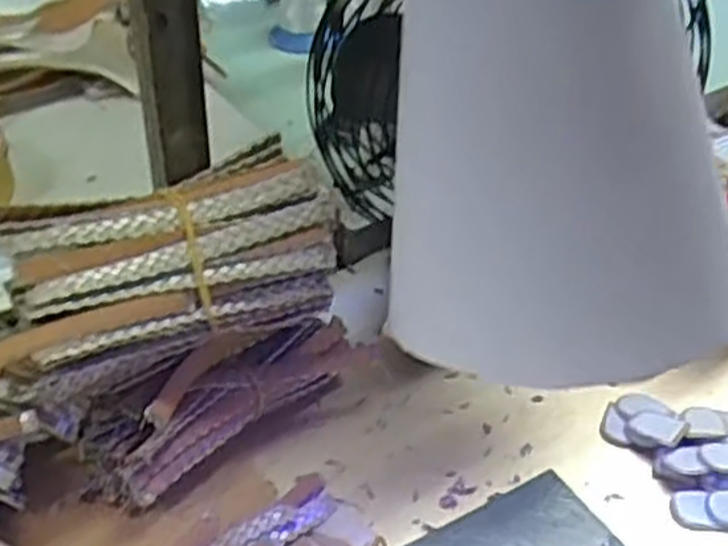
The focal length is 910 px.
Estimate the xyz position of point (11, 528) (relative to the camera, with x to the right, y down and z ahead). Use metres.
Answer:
(-0.196, 0.142, 0.490)

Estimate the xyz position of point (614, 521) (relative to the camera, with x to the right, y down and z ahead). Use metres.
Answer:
(0.143, 0.142, 0.511)

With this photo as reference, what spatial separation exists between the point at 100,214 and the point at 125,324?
6.1cm

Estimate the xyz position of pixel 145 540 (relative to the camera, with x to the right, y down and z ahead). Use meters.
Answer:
(-0.121, 0.148, 0.489)

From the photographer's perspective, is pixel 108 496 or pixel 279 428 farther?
pixel 279 428

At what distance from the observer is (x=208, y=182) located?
51.0cm

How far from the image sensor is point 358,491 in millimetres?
530

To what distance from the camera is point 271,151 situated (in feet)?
1.762

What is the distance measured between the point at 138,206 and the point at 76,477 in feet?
0.534

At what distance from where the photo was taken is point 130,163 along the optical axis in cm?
68.6

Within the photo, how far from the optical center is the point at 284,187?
503 millimetres

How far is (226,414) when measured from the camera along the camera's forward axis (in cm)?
52.9

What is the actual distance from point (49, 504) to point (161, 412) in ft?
0.291

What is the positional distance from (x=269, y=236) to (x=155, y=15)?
0.128m

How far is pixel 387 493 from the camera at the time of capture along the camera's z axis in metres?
0.530

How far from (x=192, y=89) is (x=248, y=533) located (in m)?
0.248

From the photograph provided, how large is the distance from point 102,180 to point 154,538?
283 millimetres

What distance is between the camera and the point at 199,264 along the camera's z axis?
1.593 feet

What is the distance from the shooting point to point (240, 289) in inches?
19.76
